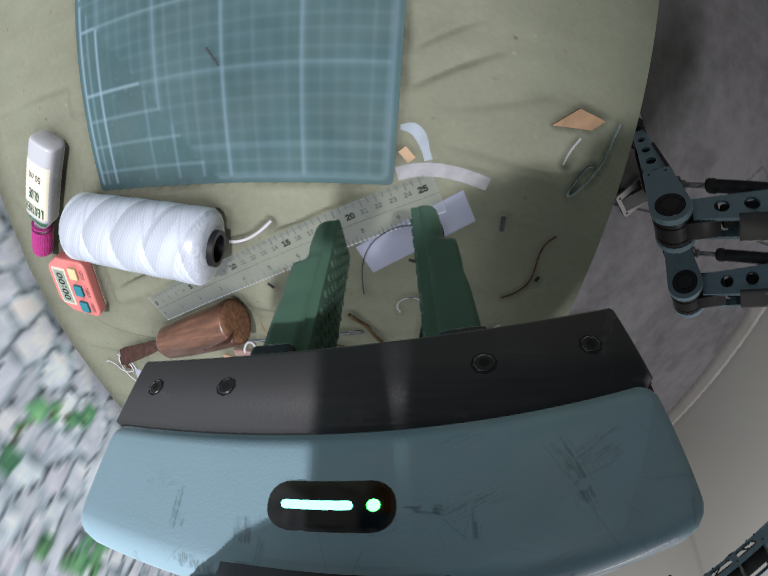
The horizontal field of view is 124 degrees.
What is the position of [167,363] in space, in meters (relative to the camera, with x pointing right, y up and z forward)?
(-0.053, -0.018, 0.074)

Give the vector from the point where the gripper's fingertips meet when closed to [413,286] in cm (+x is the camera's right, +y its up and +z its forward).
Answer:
(2.4, -2.2, 10.9)

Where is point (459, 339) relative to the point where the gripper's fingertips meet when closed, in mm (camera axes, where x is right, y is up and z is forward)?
(16, -33, -86)

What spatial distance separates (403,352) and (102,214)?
231mm

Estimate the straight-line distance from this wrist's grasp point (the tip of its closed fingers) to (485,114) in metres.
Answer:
0.104

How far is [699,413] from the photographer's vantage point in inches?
58.88

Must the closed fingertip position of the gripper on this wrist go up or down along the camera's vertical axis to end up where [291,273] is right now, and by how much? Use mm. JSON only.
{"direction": "down", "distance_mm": 19}

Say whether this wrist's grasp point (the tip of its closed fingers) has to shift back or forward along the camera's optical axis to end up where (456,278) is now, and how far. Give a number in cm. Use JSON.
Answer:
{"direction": "back", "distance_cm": 5.1}

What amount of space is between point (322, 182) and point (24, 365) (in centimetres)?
39.6

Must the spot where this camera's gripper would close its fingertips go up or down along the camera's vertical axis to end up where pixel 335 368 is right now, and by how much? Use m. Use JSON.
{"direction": "down", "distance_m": 0.039}

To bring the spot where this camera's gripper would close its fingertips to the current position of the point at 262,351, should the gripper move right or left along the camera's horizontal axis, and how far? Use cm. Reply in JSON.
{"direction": "left", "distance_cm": 2.9}

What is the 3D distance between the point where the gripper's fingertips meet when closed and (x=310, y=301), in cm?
5.7

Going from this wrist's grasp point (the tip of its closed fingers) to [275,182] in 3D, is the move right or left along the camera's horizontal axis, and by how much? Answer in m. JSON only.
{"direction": "left", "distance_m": 0.068}

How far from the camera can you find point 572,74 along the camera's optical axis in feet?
0.532

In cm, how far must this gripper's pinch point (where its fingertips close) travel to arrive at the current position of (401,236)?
8.8

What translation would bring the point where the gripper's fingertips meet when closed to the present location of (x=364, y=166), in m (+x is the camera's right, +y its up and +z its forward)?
(-0.010, 0.049, 0.053)

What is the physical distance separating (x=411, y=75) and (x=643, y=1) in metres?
0.164

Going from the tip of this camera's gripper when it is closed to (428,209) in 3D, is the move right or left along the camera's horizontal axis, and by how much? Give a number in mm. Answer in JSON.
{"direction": "right", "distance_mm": 20}

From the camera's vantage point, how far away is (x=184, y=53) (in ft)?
0.510

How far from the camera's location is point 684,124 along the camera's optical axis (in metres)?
0.752
